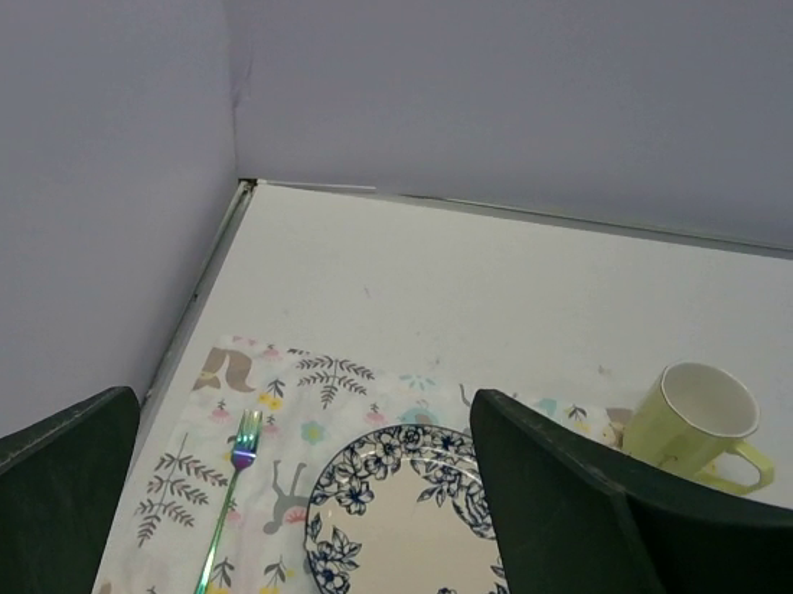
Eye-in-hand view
- whats the distance to the whole fork from the gripper fingers
Not visible? Then just say N/A.
- about 42.9 centimetres
- Point to a plate. Not visible? Then just say N/A.
- (x=411, y=555)
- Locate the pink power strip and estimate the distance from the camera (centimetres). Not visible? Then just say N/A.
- N/A
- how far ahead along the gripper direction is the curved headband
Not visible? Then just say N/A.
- N/A
